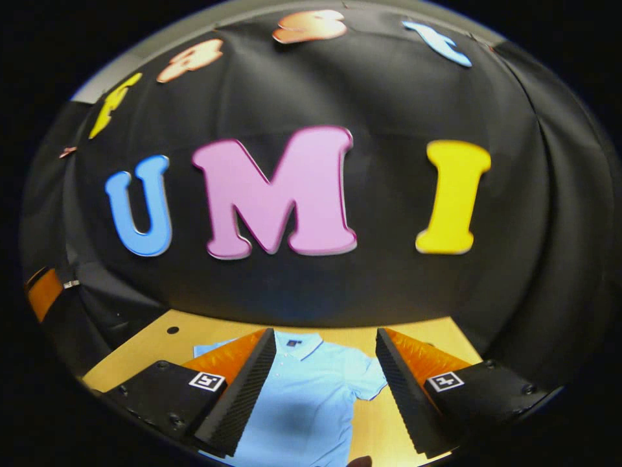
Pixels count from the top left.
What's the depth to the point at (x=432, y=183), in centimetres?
38.5
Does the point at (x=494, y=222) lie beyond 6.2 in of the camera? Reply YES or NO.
YES
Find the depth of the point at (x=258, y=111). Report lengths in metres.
0.374
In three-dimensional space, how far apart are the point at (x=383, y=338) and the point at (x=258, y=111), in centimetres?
49.3
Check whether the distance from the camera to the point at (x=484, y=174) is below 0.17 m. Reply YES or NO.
NO
